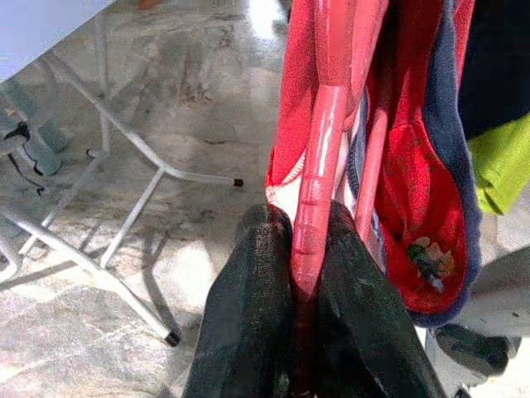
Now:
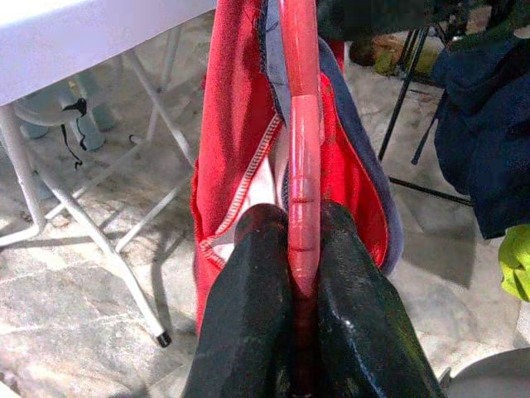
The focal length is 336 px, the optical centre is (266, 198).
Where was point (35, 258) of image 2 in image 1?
[21, 296]
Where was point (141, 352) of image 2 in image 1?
[153, 357]
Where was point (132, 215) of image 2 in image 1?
[110, 229]
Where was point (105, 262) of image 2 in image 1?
[95, 281]
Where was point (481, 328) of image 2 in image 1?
hidden
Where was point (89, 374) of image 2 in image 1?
[108, 391]
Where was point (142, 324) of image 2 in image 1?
[147, 331]
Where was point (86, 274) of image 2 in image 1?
[79, 298]
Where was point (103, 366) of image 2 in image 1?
[119, 380]
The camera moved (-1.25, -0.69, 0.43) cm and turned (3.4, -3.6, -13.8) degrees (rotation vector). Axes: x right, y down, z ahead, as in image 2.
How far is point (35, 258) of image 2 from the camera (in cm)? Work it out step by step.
In image 1: (21, 296)
Lens distortion: small
With the camera's turn undone = (21, 296) rotated by (-3.4, 3.6, 13.8) degrees = (31, 256)
Parallax in x = 31 − 35 = -4 px, too small to triangulate
Depth ≈ 90.0 cm
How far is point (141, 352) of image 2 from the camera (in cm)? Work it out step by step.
In image 1: (153, 357)
Lens distortion: small
With the camera's turn undone = (153, 357) rotated by (-3.4, 3.6, 13.8) degrees = (136, 348)
Parallax in x = 136 − 141 = -5 px, too small to triangulate
Depth ≈ 76.7 cm
